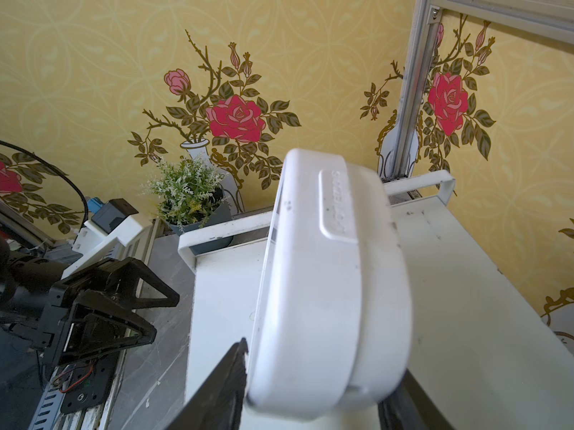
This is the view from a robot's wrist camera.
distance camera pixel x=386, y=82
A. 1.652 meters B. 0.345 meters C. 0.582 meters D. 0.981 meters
C. 0.582 meters
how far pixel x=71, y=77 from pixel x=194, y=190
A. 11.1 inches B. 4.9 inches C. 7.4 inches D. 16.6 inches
A. 11.1 inches
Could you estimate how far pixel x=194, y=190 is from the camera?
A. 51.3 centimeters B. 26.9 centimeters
A. 51.3 centimeters
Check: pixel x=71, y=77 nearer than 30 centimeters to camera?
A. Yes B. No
B. No
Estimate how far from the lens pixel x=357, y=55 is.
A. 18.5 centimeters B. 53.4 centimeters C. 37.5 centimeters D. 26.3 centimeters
B. 53.4 centimeters
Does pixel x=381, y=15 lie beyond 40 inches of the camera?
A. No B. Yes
A. No
